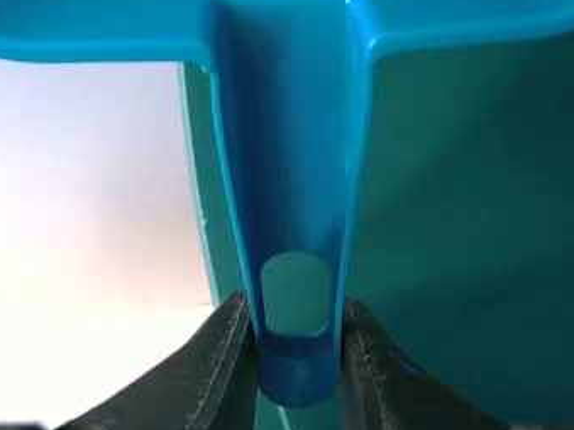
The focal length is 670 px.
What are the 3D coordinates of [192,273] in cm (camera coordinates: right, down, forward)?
(-8.0, 5.0, 56.8)

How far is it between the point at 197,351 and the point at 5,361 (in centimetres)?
50.4

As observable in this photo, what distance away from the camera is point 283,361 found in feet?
0.40

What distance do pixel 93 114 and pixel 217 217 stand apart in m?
0.28

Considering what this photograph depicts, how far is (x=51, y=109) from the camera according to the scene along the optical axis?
1.357ft

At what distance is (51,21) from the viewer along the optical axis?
8.3cm

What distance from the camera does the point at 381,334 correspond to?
0.382ft

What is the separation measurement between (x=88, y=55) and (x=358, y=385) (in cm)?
5.5

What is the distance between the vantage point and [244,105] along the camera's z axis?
0.09 m

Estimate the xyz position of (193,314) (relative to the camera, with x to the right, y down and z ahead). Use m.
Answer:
(-0.086, 0.092, 0.615)

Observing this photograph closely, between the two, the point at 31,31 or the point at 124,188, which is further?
the point at 124,188

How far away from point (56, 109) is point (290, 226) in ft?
1.14

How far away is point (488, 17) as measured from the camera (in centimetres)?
8.2

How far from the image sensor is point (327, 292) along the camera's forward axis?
0.392ft

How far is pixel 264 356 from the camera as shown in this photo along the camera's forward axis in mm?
121

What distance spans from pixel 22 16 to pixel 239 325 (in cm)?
6.3

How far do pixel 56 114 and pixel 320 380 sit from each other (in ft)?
1.12

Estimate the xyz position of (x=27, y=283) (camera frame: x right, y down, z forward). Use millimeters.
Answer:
(-201, 53, 518)

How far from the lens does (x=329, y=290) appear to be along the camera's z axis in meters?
0.12
